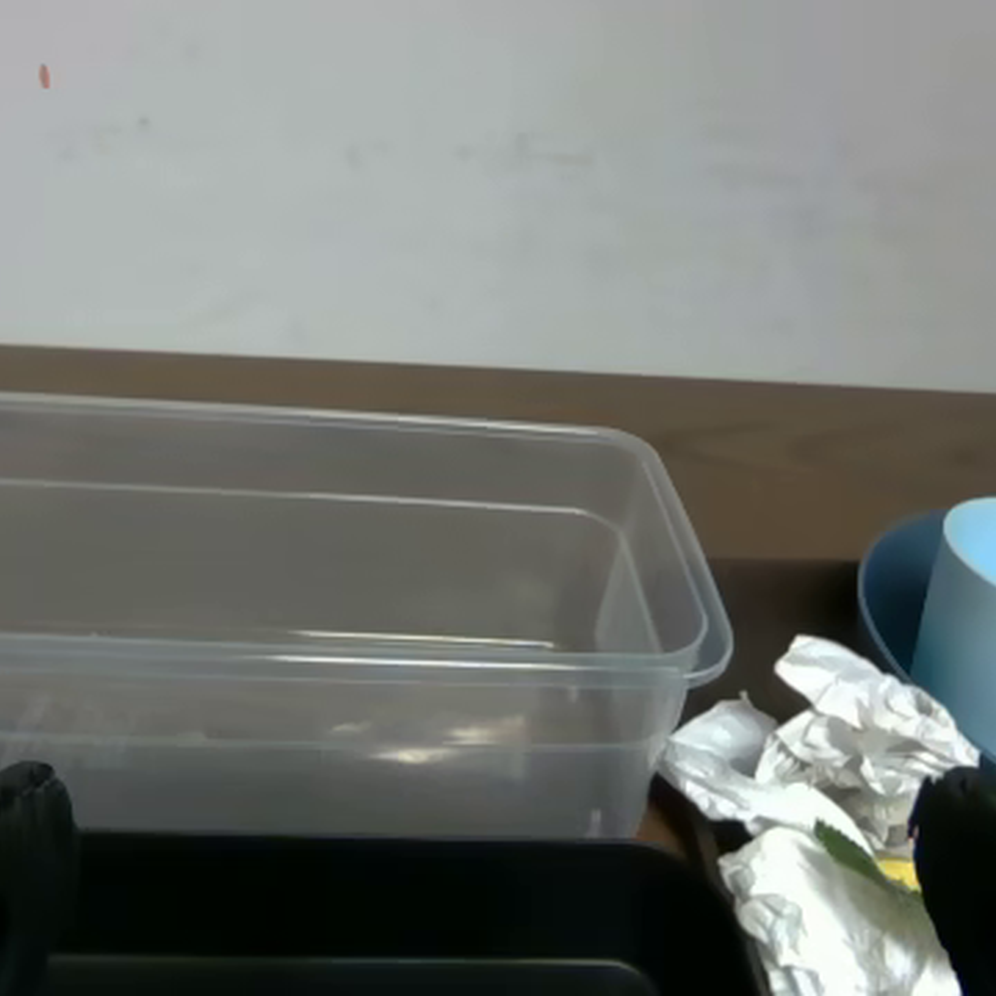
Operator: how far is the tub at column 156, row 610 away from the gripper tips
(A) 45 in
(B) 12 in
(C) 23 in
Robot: B
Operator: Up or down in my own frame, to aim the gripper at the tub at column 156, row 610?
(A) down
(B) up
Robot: A
